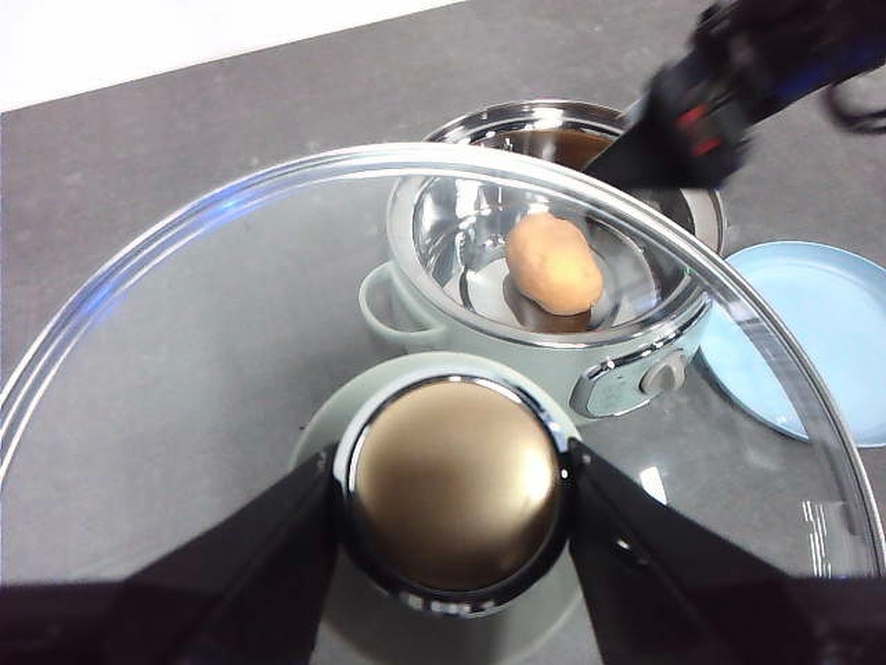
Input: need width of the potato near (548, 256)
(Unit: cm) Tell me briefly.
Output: The true width of the potato near (548, 256) is 6.1 centimetres.
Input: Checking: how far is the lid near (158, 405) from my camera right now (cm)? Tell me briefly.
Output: The estimated depth of the lid near (158, 405) from the camera is 52.2 centimetres.
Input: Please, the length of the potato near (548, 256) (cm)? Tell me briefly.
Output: At its longest, the potato near (548, 256) measures roughly 8.5 centimetres.
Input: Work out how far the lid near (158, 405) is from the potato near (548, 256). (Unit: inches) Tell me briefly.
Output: The estimated distance from the potato near (548, 256) to the lid near (158, 405) is 13.4 inches.
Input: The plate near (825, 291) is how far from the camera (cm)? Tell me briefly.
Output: The camera sees the plate near (825, 291) at a depth of 55.5 centimetres.
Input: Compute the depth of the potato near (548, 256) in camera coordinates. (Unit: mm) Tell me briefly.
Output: From the lens, the potato near (548, 256) is about 460 millimetres away.
